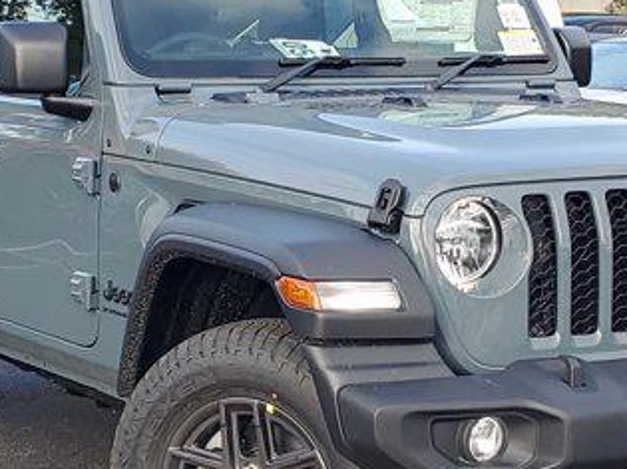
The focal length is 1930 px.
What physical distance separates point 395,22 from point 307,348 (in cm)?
189

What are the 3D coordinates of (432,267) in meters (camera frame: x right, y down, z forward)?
(0.27, 0.08, 4.39)

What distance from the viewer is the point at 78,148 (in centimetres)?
560

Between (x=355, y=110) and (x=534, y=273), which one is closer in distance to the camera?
(x=534, y=273)

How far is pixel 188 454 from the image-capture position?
475 cm

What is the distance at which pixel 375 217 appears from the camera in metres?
4.43

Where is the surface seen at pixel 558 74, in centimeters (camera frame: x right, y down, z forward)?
(79, -52, 623)

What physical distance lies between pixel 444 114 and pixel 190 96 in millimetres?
765

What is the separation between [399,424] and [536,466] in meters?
0.33

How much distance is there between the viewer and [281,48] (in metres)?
5.77

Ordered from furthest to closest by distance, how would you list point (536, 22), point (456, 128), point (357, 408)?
point (536, 22) → point (456, 128) → point (357, 408)

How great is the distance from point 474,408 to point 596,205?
0.63 metres

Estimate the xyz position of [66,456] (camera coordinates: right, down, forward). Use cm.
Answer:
(-87, 79, 685)

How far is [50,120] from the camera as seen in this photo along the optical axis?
5760mm

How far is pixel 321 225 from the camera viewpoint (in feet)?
14.9

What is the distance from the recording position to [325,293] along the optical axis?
14.1ft

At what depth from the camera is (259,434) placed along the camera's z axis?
15.2ft

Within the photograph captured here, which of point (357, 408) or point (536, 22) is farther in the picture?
point (536, 22)

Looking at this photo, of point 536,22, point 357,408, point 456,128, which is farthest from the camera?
point 536,22

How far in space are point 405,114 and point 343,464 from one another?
4.06 ft

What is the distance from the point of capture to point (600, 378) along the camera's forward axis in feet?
14.3

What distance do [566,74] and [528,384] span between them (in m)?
2.17

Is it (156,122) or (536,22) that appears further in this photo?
(536,22)
